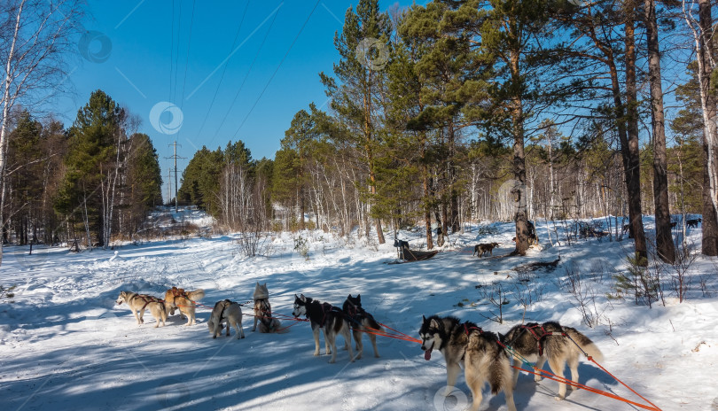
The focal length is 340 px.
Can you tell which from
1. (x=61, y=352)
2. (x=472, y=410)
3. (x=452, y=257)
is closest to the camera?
(x=472, y=410)

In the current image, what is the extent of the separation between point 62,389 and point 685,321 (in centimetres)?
883

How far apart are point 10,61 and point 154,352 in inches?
376

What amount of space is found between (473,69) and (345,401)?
1450 cm

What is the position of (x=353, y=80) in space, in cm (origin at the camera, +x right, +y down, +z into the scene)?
(-36, -791, 2128)

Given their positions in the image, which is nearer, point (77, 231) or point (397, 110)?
point (397, 110)

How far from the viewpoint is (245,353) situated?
5805mm

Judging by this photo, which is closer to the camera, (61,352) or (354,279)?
(61,352)

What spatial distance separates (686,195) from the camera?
31.5 meters

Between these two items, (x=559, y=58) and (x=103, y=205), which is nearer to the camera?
(x=559, y=58)

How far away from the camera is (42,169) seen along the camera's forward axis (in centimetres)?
3309

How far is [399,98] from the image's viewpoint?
1692 centimetres

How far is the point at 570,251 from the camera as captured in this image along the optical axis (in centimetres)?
1303

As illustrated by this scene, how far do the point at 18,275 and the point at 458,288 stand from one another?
52.0 feet

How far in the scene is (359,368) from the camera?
16.4 feet

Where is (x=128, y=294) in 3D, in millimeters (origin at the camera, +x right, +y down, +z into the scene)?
(-5632, 2181, 8258)

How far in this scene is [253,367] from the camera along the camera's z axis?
5145 mm

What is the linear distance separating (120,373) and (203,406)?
69.6 inches

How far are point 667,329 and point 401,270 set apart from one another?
861cm

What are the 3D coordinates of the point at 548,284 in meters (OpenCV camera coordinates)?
(5.05, 2.12, 8.99)

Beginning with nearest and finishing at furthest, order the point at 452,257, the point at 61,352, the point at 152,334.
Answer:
the point at 61,352
the point at 152,334
the point at 452,257

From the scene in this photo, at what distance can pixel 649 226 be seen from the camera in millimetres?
19766

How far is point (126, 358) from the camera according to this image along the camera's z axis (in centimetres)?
543
